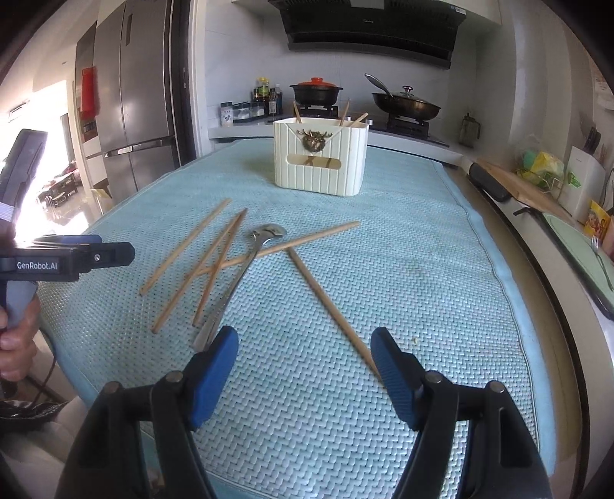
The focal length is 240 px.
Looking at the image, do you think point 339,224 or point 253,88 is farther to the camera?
point 253,88

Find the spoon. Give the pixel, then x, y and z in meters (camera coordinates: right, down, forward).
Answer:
[238,276], at (-0.066, 0.011, 0.235)

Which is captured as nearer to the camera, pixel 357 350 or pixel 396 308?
pixel 357 350

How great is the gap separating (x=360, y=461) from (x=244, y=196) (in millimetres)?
415

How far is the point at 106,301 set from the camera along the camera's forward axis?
20.5 cm

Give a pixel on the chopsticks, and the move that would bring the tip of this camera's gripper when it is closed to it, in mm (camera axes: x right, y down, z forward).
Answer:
(326, 303), offset (21, -2, 86)

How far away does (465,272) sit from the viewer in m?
0.255

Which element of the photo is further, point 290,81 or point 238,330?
point 290,81

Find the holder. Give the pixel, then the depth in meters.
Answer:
(321, 156), 0.366 meters

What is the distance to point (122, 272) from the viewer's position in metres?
0.242

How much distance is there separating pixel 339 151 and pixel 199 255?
0.269 m

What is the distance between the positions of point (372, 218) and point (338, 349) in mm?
222

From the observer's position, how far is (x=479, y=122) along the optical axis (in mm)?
786

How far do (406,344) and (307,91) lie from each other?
109.4 cm

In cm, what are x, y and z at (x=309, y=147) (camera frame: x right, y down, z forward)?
(1.1, -19.8, 35.9)

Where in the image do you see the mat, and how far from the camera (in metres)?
(422, 269), 0.255 metres

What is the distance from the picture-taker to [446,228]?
339 mm

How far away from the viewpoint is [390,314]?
8.25 inches

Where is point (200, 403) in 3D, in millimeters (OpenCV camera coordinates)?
(-34, 45, 63)

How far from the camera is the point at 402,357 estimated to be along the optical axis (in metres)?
0.084

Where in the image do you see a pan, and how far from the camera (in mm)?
(407, 104), 725 mm

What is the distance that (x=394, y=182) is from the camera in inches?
18.62

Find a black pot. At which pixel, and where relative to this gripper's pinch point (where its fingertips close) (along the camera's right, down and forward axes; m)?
(316, 92), offset (0.057, -0.819, 0.727)
